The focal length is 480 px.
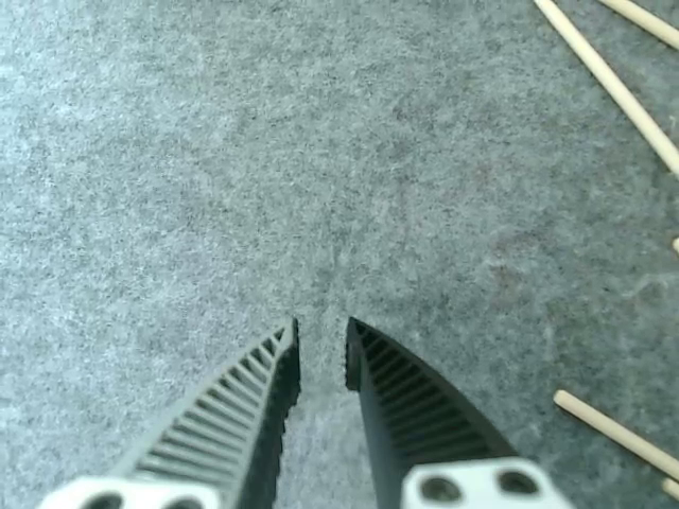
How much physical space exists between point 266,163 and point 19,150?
122 millimetres

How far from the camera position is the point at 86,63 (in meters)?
0.235

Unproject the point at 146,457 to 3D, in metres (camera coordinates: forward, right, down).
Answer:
(0.083, -0.033, 0.035)

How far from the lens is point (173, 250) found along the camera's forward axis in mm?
204

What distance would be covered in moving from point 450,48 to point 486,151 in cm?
5.1

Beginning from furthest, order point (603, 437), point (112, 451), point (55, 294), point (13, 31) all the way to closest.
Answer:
1. point (13, 31)
2. point (55, 294)
3. point (112, 451)
4. point (603, 437)

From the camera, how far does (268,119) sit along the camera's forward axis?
21.3cm

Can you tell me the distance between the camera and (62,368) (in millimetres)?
197

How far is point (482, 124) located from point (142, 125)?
5.95 inches

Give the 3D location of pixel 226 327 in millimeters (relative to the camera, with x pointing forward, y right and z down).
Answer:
(192, -44, 29)

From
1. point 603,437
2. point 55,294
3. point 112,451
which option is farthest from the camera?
point 55,294

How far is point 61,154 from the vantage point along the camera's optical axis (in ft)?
0.733

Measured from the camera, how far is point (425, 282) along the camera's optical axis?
186 mm

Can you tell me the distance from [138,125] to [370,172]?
0.110 m

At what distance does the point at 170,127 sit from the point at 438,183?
0.404 feet

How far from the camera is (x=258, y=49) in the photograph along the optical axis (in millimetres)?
224

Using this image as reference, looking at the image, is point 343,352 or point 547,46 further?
point 547,46

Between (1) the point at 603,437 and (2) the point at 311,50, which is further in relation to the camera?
(2) the point at 311,50

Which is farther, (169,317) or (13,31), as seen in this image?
(13,31)

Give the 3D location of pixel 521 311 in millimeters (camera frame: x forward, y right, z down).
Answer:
(179, 68, 21)

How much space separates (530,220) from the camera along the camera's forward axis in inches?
7.35

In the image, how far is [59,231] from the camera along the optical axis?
0.701 ft
